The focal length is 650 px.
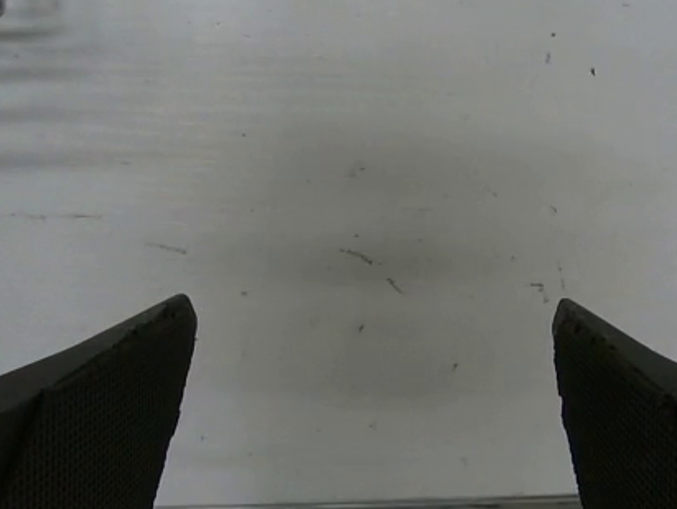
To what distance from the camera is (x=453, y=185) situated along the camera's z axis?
0.888 ft

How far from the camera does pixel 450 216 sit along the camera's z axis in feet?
0.91

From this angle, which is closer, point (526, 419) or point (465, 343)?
point (465, 343)

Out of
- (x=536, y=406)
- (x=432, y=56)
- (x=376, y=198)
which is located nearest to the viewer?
(x=432, y=56)

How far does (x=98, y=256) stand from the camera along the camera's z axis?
27.8cm

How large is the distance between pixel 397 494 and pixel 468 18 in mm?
241

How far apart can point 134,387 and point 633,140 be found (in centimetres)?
23.0

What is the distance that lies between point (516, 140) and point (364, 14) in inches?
3.17

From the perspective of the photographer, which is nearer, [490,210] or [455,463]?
[490,210]

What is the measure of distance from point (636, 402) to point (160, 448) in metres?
0.09

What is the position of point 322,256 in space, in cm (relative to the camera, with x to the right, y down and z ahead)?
(-0.7, 0.1, 28.2)

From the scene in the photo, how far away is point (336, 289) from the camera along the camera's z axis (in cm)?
28.9

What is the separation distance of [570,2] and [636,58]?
37mm

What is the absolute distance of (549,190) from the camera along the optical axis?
0.27m

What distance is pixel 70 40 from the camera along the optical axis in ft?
0.79

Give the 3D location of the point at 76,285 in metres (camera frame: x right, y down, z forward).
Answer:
(-0.110, 0.013, 0.283)

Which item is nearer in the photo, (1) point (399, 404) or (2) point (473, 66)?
(2) point (473, 66)

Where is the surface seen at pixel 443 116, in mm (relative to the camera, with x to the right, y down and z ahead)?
(43, -56, 258)

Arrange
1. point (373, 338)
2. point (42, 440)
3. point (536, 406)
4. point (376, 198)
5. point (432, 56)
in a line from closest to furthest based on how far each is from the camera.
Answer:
point (42, 440) → point (432, 56) → point (376, 198) → point (373, 338) → point (536, 406)

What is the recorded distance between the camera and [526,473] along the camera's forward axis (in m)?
0.34

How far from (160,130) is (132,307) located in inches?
3.16

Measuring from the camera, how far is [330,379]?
309mm

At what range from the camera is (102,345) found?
0.12 metres
